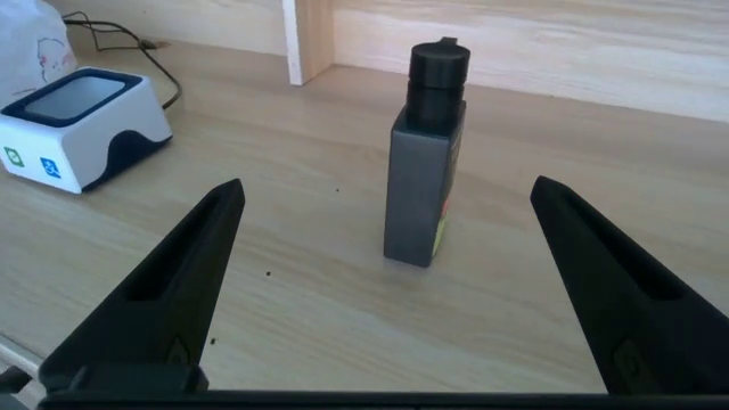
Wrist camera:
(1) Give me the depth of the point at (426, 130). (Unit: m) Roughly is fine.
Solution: ~0.19 m
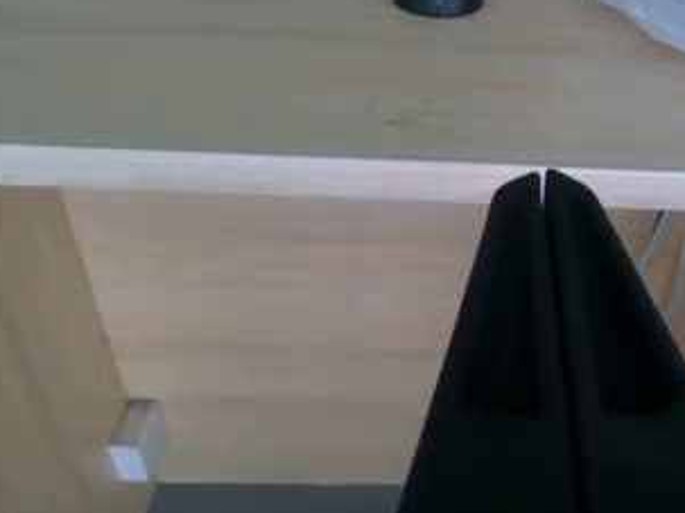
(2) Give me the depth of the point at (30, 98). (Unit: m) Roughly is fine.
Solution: ~0.33 m
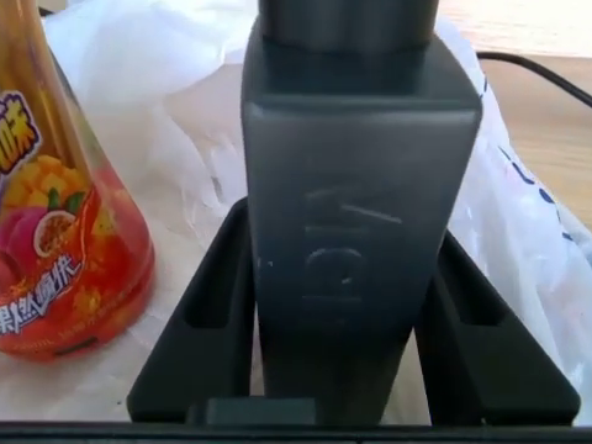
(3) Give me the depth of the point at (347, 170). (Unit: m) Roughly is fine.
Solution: ~0.06 m
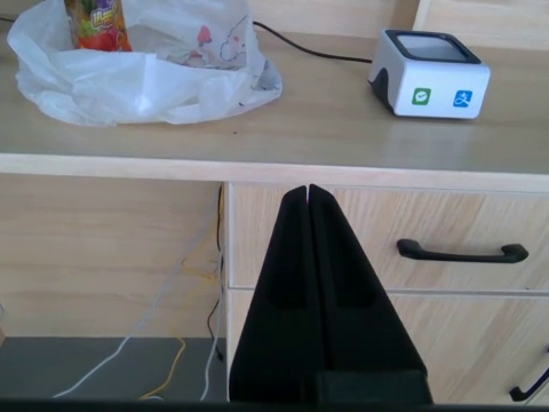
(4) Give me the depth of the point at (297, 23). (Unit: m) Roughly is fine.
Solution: ~0.68 m
